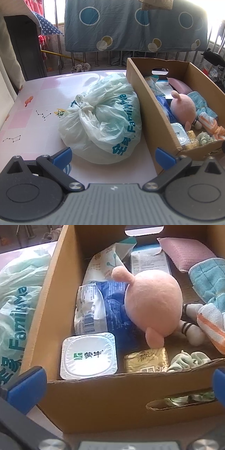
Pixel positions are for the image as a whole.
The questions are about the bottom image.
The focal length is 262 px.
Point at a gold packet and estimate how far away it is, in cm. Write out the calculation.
Pixel: (146, 358)
Opposite edges: (124, 364), (167, 359)
Size in pixels = √((167 − 124)² + (364 − 359)²) = 43 px
Actual size ≈ 5.3 cm
Depth = focal length × actual size / size in pixels = 262 × 5.3 / 43 = 32.3 cm
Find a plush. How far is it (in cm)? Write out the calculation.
Pixel: (154, 307)
Opposite edges: (126, 312), (181, 290)
Size in pixels = √((181 − 126)² + (312 − 290)²) = 59 px
Actual size ≈ 7.9 cm
Depth = focal length × actual size / size in pixels = 262 × 7.9 / 59 = 35.1 cm
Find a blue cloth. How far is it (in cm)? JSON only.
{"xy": [222, 290], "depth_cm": 37.3}
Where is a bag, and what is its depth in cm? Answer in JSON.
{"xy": [3, 318], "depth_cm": 32.9}
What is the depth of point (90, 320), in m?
0.35
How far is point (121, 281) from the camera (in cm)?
34.6
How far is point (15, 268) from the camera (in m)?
0.38
